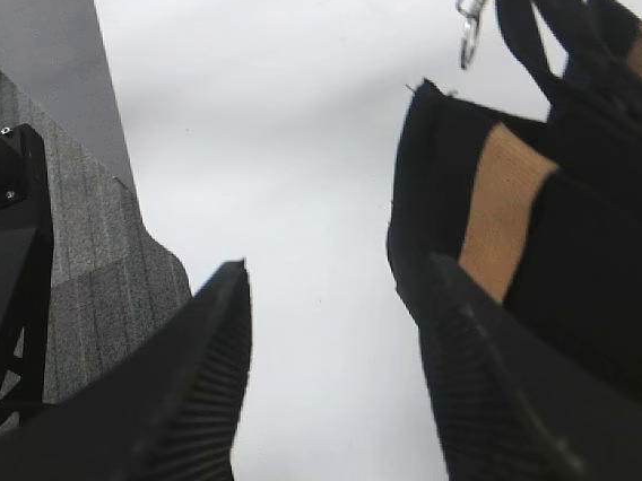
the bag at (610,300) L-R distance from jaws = right by 10.2 centimeters
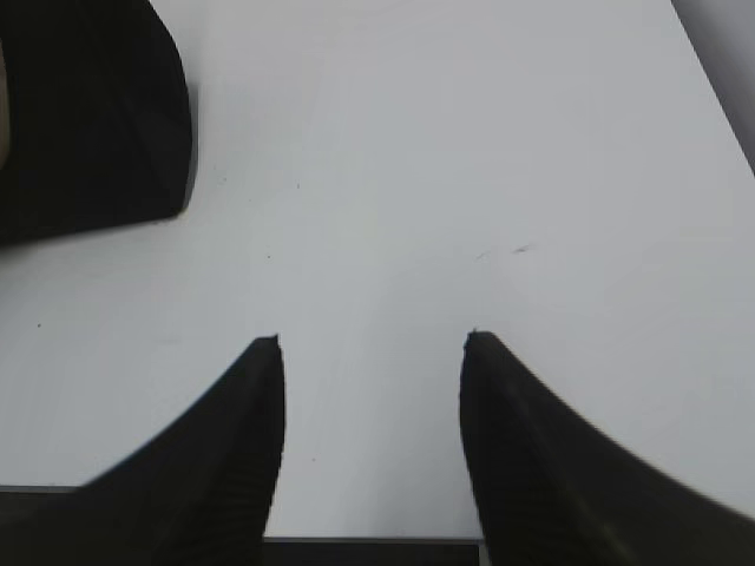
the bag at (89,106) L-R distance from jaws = left by 17.1 centimeters
